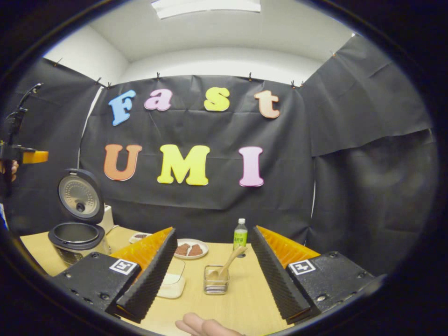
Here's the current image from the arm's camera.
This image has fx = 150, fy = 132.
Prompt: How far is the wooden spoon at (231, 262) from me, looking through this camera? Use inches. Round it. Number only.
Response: 15

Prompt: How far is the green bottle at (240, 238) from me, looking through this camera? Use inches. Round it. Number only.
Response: 25

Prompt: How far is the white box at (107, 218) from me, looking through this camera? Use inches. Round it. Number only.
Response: 26

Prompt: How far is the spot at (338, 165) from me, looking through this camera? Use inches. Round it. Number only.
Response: 28

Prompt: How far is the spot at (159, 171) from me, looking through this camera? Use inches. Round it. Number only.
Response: 39

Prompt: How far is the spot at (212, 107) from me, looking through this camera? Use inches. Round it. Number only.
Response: 41

